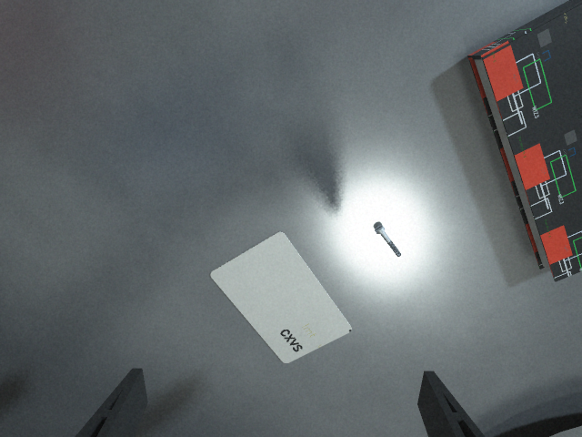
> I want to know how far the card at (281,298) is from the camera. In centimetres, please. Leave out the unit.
24.0
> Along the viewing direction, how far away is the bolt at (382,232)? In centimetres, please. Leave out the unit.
21.7
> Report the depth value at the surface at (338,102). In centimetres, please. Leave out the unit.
19.4
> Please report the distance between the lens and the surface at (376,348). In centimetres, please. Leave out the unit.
25.6
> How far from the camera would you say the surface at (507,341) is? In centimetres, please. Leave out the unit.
25.4
